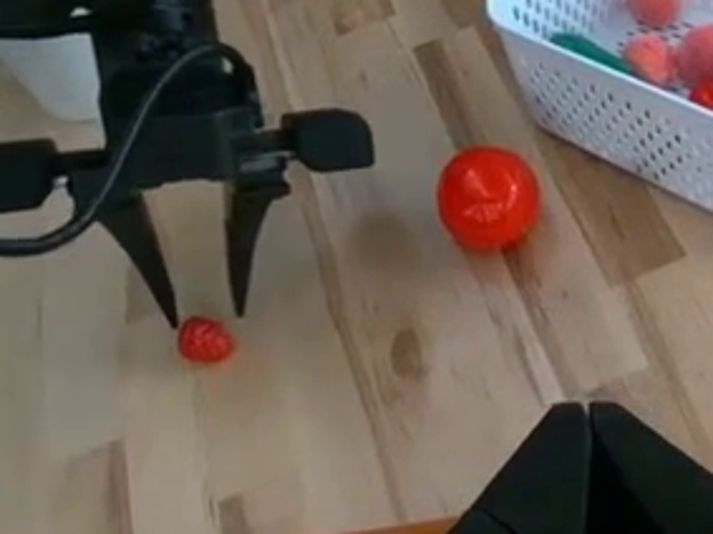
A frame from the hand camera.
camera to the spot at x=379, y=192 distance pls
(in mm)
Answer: Roughly 494 millimeters.
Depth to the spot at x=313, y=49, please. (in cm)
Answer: Roughly 58.8 centimeters.
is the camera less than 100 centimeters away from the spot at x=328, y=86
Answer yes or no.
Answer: Yes.
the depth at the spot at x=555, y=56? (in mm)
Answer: Roughly 398 millimeters.
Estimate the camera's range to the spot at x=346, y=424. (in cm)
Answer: Roughly 41.6 centimeters.
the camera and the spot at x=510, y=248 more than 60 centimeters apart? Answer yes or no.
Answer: No.
